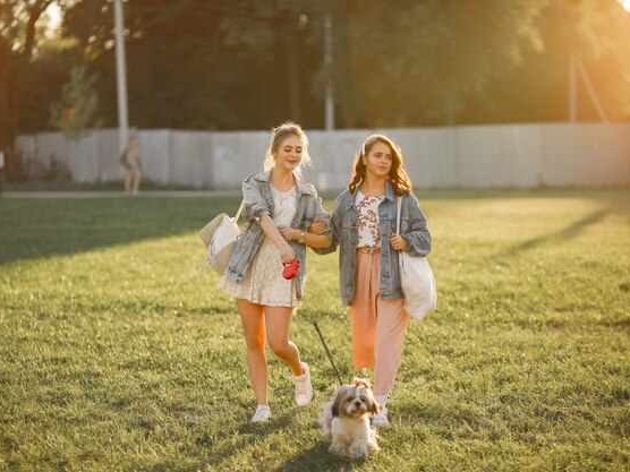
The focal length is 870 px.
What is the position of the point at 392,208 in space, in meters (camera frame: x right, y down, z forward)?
(0.48, -0.17, 5.31)

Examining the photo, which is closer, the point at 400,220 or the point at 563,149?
the point at 400,220

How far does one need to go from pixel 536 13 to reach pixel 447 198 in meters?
8.08

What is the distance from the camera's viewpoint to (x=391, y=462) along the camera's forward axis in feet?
14.8

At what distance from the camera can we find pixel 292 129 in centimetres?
525

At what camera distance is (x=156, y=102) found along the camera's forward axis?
36158 millimetres

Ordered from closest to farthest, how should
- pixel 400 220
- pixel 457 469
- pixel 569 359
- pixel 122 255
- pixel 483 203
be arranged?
pixel 457 469
pixel 400 220
pixel 569 359
pixel 122 255
pixel 483 203

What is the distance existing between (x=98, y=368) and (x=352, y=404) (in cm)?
270

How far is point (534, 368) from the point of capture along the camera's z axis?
6.24 m

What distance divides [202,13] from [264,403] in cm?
3030

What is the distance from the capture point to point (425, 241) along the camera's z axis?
17.4 feet

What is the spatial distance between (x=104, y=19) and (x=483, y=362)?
29134 millimetres

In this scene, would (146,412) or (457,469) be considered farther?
(146,412)

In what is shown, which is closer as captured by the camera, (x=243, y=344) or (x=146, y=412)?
(x=146, y=412)

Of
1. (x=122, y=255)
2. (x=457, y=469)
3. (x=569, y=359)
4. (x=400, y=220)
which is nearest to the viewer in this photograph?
(x=457, y=469)

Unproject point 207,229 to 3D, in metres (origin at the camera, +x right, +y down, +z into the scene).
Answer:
(-0.68, -0.04, 5.51)

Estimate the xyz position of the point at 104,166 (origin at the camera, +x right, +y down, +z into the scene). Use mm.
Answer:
(-8136, -2676, 33386)

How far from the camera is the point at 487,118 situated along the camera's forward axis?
36703 mm

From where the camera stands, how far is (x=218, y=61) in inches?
1370

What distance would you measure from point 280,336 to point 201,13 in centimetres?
3035

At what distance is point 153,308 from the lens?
339 inches

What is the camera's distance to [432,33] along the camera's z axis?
26304 millimetres

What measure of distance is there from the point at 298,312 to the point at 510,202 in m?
15.4
